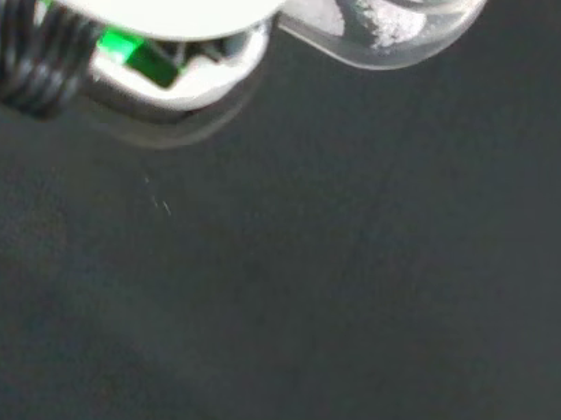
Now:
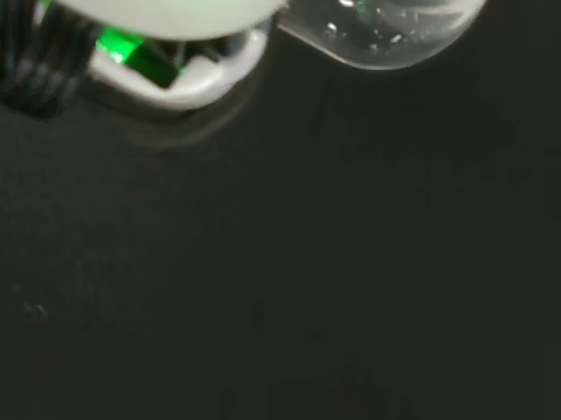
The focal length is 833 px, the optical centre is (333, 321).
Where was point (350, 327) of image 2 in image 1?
[429, 285]
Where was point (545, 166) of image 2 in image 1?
out of view
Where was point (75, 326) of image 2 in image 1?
[190, 229]
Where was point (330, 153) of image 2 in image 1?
[437, 106]
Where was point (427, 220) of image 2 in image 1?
[510, 193]
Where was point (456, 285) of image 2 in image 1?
[525, 263]
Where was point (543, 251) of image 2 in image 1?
out of view
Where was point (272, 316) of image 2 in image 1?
[363, 259]
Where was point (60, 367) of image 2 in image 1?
[171, 268]
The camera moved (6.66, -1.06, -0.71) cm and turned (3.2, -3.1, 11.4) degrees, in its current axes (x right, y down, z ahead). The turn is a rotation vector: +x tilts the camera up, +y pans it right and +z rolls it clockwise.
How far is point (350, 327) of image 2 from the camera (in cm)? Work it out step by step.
Same point in image 1: (429, 285)
Lens distortion: small
Without the rotation = (429, 285) rotated by (-3.2, 3.1, -11.4) degrees = (470, 308)
Parallax in x = 470 - 350 = 120 px
Pixels from centre = 470 - 333 = 137 px
Depth = (focal length * move right - pixels from centre * move ahead) / parallax = (833 * 6.66 - 137 * (-0.71)) / 120 = (5547.78 - (-97.27)) / 120 = 5645.05 / 120 = 47.0 cm
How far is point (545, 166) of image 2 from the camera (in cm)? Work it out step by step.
Same point in image 1: out of view, so can't triangulate
Depth by eye: about 65.7 cm
